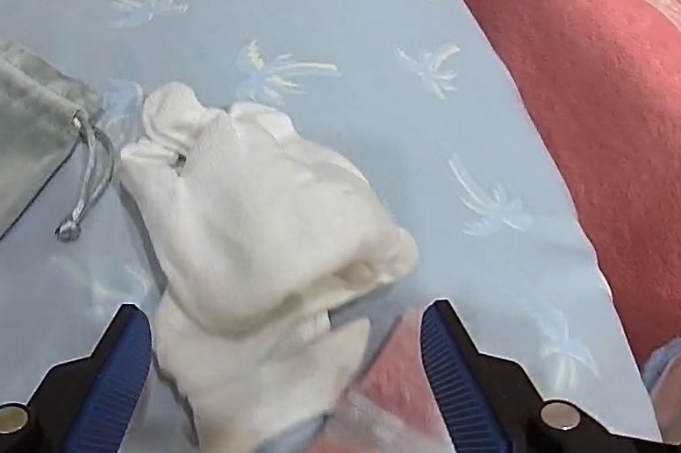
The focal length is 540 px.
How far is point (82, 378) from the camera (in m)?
0.086
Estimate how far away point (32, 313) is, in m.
0.166
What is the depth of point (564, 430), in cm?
6.8
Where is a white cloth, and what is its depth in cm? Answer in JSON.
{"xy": [268, 230], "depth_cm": 15.2}
